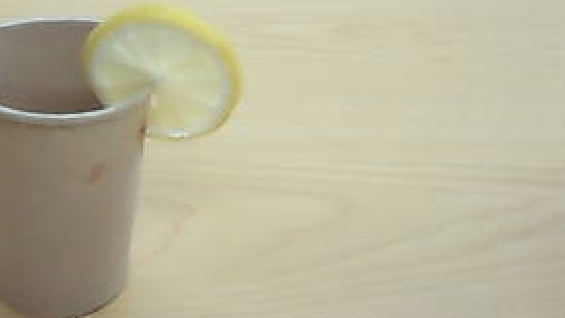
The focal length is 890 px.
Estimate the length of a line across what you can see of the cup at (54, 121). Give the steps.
Real size ~ 11.2 cm
Edges: (32, 18), (95, 308)
Size in pixels = sqrt((95 - 32)**2 + (308 - 18)**2) = 297 px
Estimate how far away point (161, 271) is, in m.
0.356
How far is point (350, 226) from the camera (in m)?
0.386
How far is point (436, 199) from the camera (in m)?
0.406
